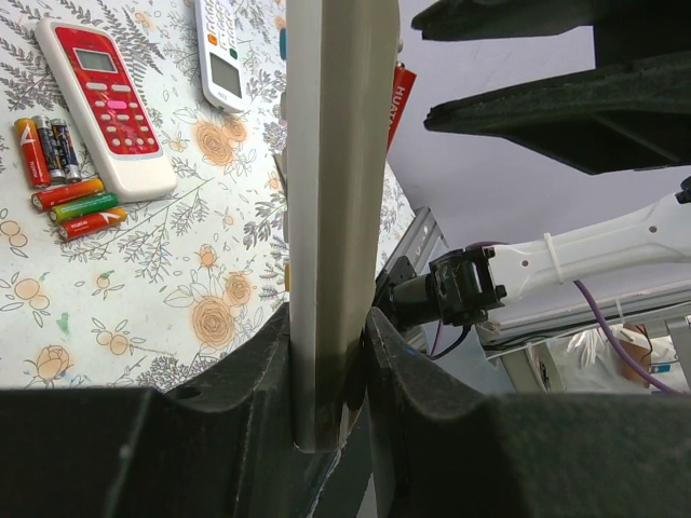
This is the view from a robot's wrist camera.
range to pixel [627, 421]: 3.3 cm
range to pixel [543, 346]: 107.3 cm
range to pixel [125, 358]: 27.0 cm
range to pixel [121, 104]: 30.6 cm
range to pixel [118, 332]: 27.1 cm
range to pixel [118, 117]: 30.0 cm
